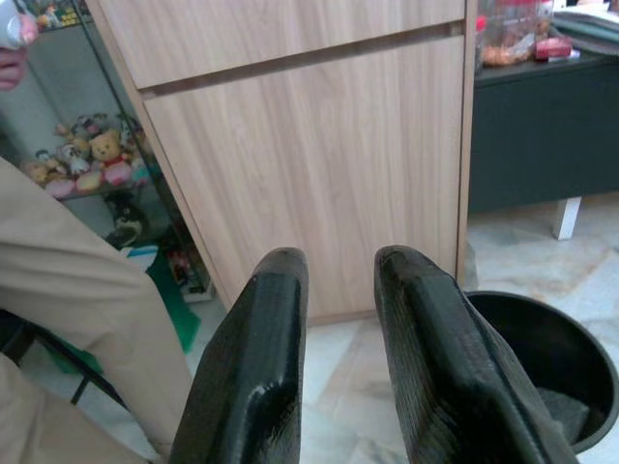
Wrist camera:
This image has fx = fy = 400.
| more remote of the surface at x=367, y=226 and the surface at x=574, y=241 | The surface at x=574, y=241 |
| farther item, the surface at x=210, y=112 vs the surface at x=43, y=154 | The surface at x=43, y=154 |
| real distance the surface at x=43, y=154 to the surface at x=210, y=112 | 727 millimetres |
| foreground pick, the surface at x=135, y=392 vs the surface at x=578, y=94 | The surface at x=135, y=392 |
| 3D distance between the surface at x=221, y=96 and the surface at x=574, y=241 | 1106 millimetres |
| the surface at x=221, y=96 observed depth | 678 millimetres |
